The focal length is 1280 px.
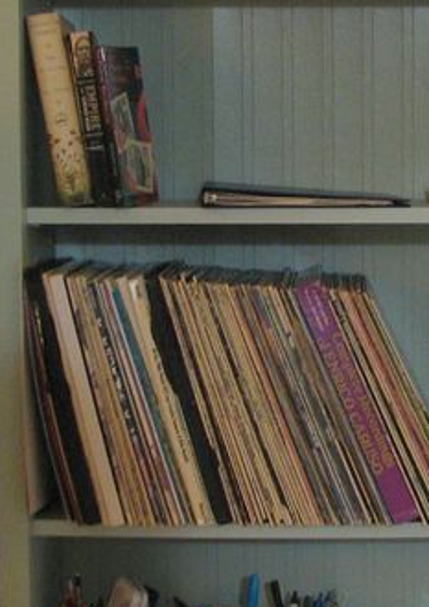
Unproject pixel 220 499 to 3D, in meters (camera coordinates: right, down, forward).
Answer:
(0.01, 0.24, 1.58)

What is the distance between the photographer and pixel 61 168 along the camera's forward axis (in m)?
1.55

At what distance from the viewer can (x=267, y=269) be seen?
1.79m

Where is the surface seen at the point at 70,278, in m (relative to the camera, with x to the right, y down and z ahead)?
(-0.17, -0.03, 1.56)

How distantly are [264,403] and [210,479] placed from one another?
0.11 metres

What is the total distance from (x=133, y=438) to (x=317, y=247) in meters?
0.41

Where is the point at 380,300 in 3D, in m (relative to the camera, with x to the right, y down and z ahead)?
(0.23, 0.00, 1.78)

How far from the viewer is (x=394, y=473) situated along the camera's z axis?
1.56 metres

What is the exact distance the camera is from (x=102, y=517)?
1577 mm

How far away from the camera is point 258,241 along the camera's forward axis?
1.79 meters

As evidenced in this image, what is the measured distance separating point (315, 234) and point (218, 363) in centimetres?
30

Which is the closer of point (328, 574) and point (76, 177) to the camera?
point (76, 177)

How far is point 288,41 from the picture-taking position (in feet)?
5.75

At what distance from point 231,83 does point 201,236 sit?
0.71 ft

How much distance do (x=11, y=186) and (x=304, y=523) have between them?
54 centimetres

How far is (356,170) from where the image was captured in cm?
176

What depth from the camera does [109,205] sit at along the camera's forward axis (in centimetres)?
156

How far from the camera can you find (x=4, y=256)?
5.15 feet

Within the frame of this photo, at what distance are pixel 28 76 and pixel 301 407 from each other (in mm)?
528
